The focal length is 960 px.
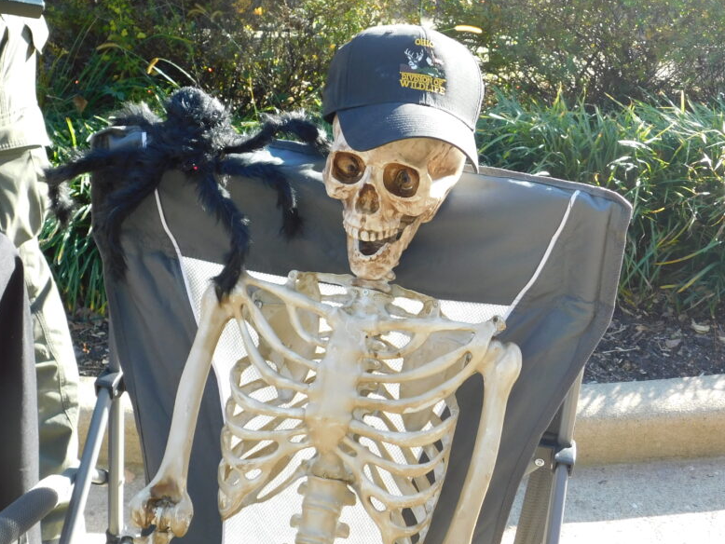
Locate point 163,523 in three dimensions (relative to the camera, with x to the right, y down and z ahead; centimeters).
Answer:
(-37, 47, 182)

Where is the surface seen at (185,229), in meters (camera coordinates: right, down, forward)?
(-0.38, -0.09, 2.09)

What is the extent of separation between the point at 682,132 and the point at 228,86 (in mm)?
2155

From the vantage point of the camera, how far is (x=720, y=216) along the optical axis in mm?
3847

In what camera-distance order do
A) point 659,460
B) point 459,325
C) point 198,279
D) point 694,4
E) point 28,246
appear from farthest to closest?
1. point 694,4
2. point 659,460
3. point 28,246
4. point 198,279
5. point 459,325

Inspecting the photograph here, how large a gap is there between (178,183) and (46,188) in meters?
0.81

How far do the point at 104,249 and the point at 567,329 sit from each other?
100 centimetres

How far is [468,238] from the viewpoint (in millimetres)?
1981

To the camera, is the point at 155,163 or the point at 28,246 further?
the point at 28,246

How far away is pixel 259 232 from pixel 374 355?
1.45ft

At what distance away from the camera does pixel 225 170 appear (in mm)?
2000

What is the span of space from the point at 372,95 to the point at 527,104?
10.1 ft

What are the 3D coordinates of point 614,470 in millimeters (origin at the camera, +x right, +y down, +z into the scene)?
(871, 687, 3319)

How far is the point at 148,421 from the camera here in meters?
2.14

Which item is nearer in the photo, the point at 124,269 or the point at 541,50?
the point at 124,269

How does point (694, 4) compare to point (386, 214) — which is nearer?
point (386, 214)

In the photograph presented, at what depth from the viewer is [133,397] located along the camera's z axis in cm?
214

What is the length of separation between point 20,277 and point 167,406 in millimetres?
421

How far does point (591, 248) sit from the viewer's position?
74.0 inches

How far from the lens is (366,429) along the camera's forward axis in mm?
1739

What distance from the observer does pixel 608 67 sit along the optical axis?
481 cm

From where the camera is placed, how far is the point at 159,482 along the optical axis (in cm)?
183

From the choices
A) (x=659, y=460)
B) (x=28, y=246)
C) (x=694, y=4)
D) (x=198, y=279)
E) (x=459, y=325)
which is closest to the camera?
(x=459, y=325)
